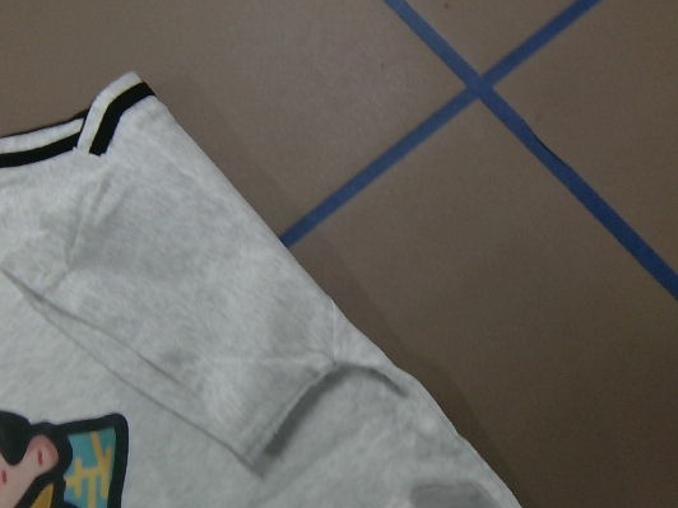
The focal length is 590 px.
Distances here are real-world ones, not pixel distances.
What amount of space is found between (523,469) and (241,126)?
260 millimetres

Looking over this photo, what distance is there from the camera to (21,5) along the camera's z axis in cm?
45.5

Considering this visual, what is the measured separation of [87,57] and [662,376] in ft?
1.369

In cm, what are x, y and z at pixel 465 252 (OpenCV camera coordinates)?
(7.0, -0.1, 32.3)

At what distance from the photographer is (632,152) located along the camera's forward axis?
31.8cm

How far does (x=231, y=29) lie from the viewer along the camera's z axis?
1.325 ft

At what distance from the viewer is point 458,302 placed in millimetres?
317

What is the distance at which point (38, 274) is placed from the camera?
0.381 m

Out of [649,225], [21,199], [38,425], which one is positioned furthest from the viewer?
[21,199]

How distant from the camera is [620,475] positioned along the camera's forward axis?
0.277 meters

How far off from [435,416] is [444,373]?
2.6 centimetres

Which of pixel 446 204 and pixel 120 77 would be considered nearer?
pixel 446 204

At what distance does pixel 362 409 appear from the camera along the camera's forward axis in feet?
0.999

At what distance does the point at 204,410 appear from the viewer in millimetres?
325

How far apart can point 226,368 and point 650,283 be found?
0.229 meters

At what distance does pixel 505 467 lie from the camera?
0.949 feet

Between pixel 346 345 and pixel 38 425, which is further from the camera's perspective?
pixel 38 425

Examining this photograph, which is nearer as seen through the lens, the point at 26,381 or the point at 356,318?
the point at 356,318

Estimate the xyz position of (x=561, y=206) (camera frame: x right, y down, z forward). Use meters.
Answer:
(0.121, -0.026, 0.319)

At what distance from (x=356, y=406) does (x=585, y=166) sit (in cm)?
18.1

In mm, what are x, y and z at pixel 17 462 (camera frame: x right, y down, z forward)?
(-187, 122, 346)

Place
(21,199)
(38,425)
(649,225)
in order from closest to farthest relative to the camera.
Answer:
(649,225)
(38,425)
(21,199)

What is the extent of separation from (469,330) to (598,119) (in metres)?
0.140
